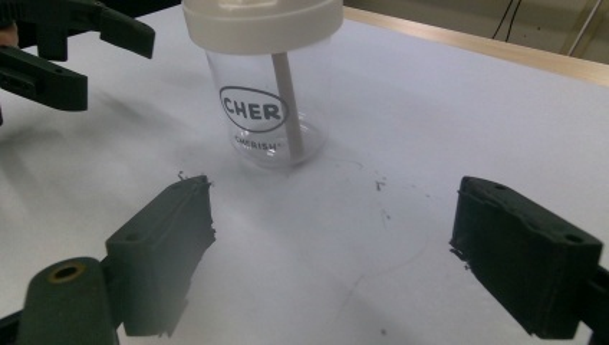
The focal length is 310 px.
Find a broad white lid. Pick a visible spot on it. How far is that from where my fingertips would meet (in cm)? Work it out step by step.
Where the fingertips would meet: pixel (328, 196), depth ≈ 11.2 cm
Broad white lid: pixel (236, 26), depth ≈ 13.8 cm
Ahead = object depth - fingertip depth = 13.8 - 11.2 = 2.6 cm
Right of the fingertips ≈ -3.9 cm
Down from the fingertips ≈ -7.3 cm
Straight-line distance = sqrt(ahead^2 + right^2 + down^2) = sqrt(2.6^2 + (-3.9)^2 + (-7.3)^2) = 8.7 cm
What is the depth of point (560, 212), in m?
0.175
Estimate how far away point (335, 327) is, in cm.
13.7
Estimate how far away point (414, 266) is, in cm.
15.6
